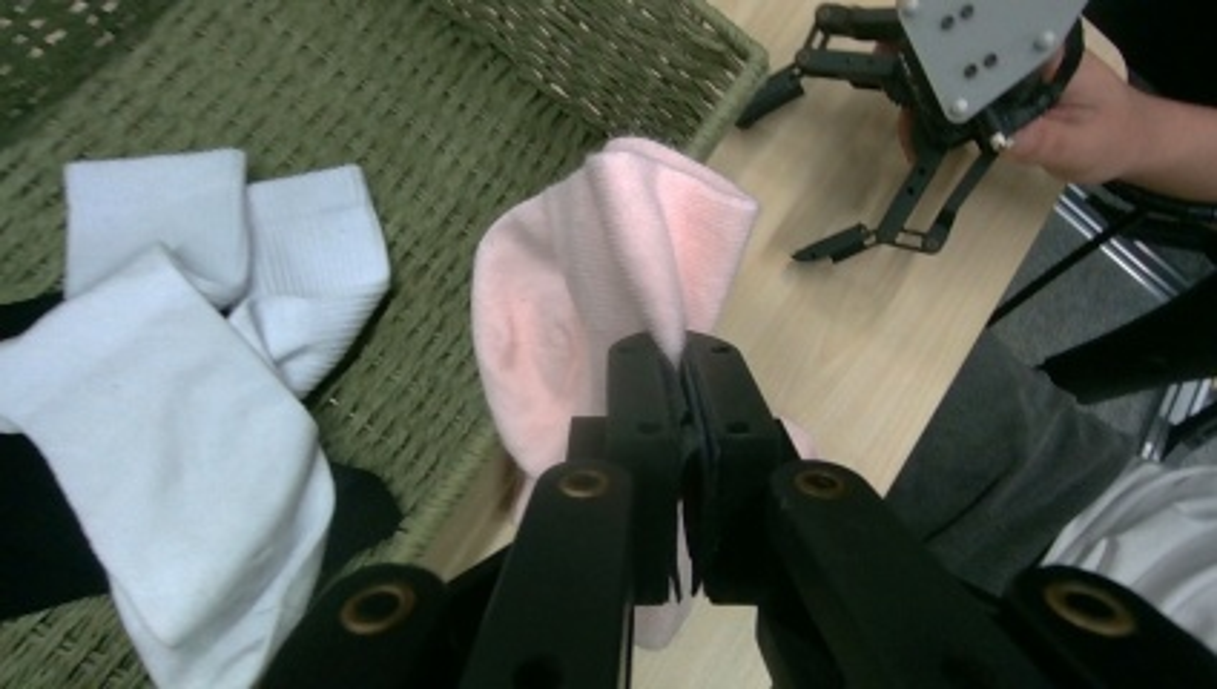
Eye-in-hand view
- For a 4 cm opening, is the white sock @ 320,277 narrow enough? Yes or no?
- no
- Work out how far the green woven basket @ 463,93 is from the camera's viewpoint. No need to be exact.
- That's 31 cm.
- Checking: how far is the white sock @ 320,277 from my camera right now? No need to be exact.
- The camera is 28 cm from the white sock @ 320,277.
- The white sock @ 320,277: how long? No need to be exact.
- Roughly 10 cm.
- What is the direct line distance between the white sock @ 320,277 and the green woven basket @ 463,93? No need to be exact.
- It comes to 12 cm.
